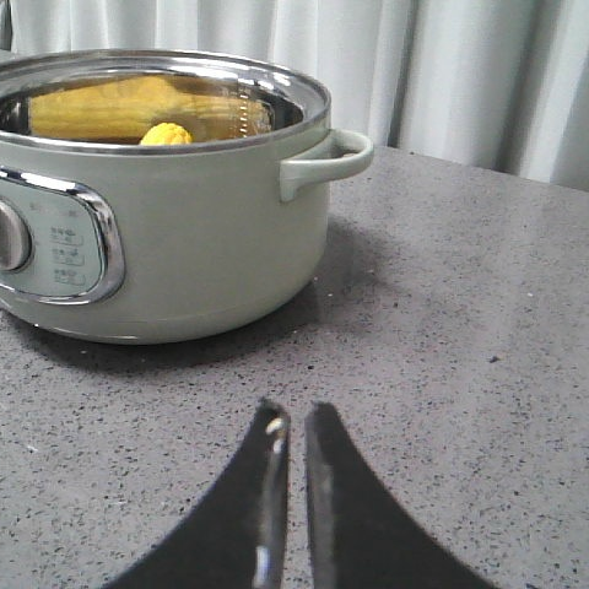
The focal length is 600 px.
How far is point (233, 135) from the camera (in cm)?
46.4
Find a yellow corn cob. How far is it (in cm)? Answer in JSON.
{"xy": [118, 109], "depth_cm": 45.9}
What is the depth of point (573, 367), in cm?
38.5
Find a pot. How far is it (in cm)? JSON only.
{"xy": [111, 238], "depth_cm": 30.9}
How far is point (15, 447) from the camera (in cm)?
30.2
